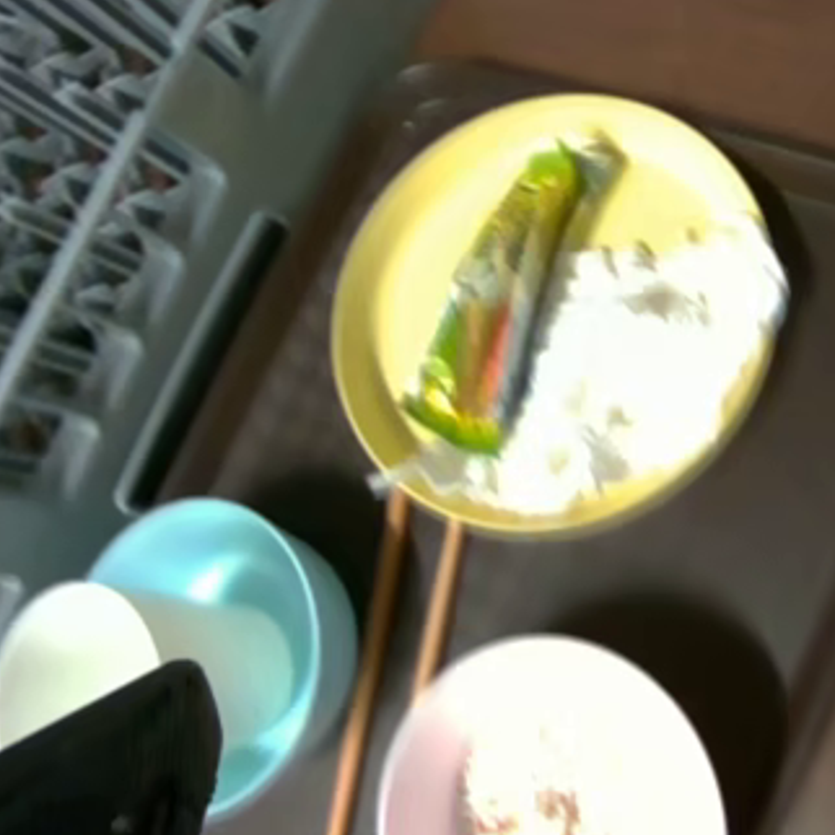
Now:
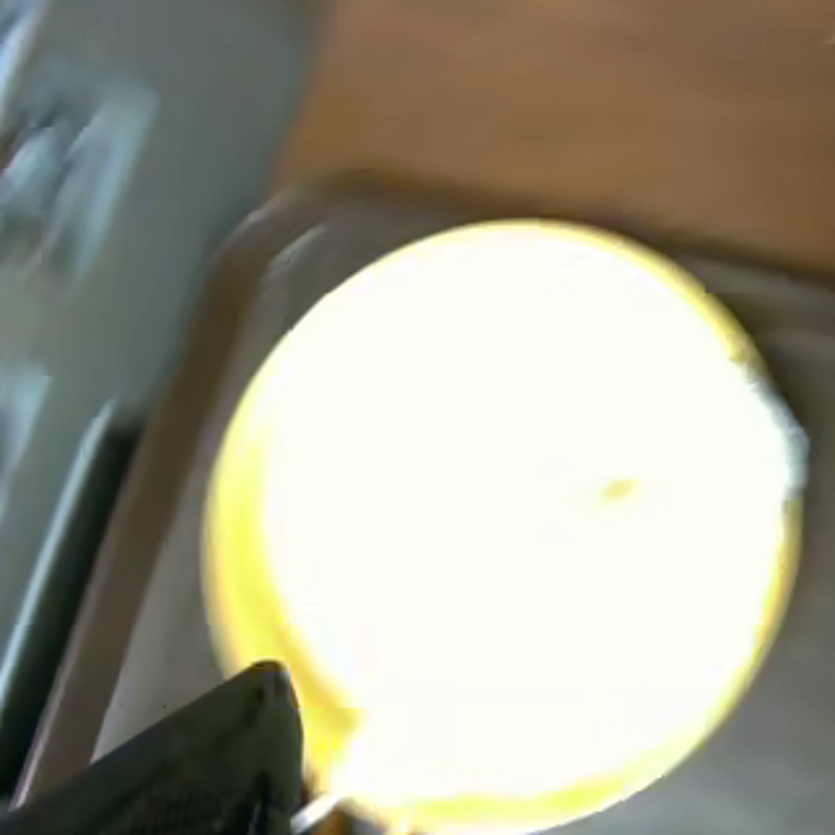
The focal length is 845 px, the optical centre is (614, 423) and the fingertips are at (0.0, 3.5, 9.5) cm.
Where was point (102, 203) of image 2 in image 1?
[288, 48]
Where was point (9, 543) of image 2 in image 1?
[184, 293]
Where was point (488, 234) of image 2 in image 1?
[573, 98]
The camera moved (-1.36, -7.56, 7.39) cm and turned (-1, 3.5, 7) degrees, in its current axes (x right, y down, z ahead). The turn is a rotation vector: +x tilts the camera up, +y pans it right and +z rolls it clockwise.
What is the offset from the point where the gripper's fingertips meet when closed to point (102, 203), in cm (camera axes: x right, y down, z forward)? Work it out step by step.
Same point in image 1: (288, 48)
Lens distortion: small
Corrected for the turn = (288, 48) rotated by (1, -3.5, -7) degrees = (178, 67)
Disparity in y = 67 - 203 = -136 px
Pixels from centre = 67 - 423 = -356 px
Depth = (focal length × move down - pixels from centre × move ahead) / disparity = (845 × (-7.56) - (-356) × 7.39) / (-136) = (-6388.2 - (-2630.84)) / (-136) = -3757.36 / (-136) = 27.6 cm
Right of the camera ≈ -16.9 cm
Down from the camera ≈ -7.3 cm
Offset = (right, down, depth) - fingertips = (-16.9, -7.3, 27.6) - (0.0, 3.5, 9.5) = (-16.9, -10.8, 18.1) cm
Between the fingers? no
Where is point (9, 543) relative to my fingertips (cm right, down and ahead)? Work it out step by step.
Same point in image 1: (184, 293)
Lens distortion: small
Corrected for the turn = (184, 293) rotated by (1, -3.5, -7) degrees = (102, 332)
Disparity in y = 332 - 543 = -211 px
Pixels from centre = 332 - 423 = -91 px
Depth = (focal length × move down - pixels from centre × move ahead) / disparity = (845 × (-7.56) - (-91) × 7.39) / (-211) = (-6388.2 - (-672.49)) / (-211) = -5715.71 / (-211) = 27.1 cm
Right of the camera ≈ -19.7 cm
Down from the camera ≈ 3.9 cm
Offset = (right, down, depth) - fingertips = (-19.7, 3.9, 27.1) - (0.0, 3.5, 9.5) = (-19.7, 0.4, 17.6) cm
Between the fingers? no
